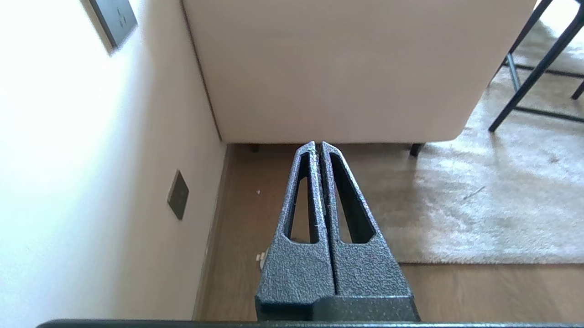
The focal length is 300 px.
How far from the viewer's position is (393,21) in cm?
71.9

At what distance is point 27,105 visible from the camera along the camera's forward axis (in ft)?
0.961

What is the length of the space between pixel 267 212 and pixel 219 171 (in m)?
0.220

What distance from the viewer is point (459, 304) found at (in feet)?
2.799

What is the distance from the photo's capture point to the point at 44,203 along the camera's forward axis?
0.313m

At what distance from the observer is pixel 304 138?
1024 mm

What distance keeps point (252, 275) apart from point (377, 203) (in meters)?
0.488

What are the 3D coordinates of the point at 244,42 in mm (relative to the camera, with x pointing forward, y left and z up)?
(759, 120, 322)

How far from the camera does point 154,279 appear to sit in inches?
22.07

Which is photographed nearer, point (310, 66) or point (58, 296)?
point (58, 296)

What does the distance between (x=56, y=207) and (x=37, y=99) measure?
116 mm

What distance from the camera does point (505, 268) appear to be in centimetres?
91.4

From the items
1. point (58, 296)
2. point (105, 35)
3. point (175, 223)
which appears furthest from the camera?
point (175, 223)

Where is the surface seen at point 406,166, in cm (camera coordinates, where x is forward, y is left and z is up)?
(115.8, -44.9, 0.7)

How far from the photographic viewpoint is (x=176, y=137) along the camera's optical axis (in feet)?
2.164

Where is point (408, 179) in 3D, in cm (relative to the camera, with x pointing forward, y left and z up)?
(112.0, -44.1, -4.0)

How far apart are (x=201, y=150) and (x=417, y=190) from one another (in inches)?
30.30

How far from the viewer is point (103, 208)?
411 mm

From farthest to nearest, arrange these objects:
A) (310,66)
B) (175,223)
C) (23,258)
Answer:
(310,66), (175,223), (23,258)

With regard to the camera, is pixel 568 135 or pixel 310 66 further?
pixel 568 135

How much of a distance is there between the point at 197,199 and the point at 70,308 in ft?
1.510

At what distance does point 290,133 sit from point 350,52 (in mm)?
337

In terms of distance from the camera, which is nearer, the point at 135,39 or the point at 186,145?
the point at 135,39
